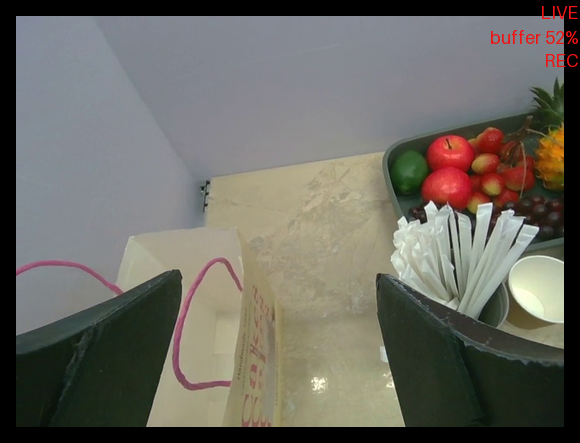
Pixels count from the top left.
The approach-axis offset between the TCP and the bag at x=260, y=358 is 4.4 centimetres.
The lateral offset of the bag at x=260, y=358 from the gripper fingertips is 2.7 centimetres to the left.
